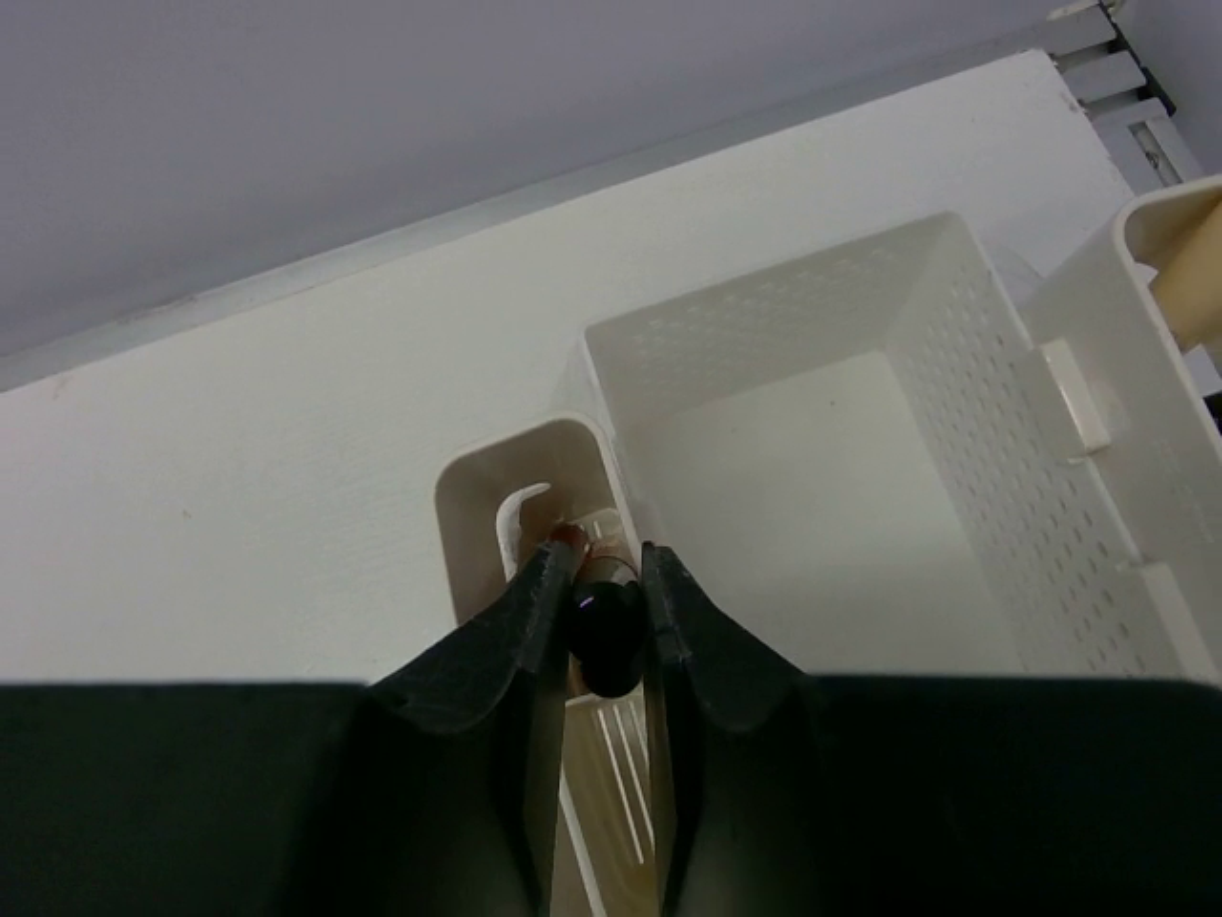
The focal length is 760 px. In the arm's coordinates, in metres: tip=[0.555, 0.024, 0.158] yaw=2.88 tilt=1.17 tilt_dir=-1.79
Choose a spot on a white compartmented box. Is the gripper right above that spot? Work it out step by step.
White compartmented box: at (470, 501)
Where the gripper would land: (651, 628)
Gap right in the image: about -0.037 m
Gap up in the image: about 0.021 m
Image right, in the arm's axes = (cos(yaw), sin(yaw)) = (cos(2.88), sin(2.88)) = (-0.966, 0.259)
Image up, in the arm's axes = (-sin(yaw), cos(yaw)) = (-0.259, -0.966)
Move = gap right * image right + gap up * image up = -0.037 * (-0.966, 0.259) + 0.021 * (-0.259, -0.966) = (0.030, -0.030) m
Goal = tip + move = (0.555, 0.024) + (0.030, -0.030) = (0.585, -0.006) m
Length of the move = sqrt(0.030^2 + (-0.030)^2) = 0.042 m
Lined up (within 0.02 m)? 0.042 >= 0.02, so no
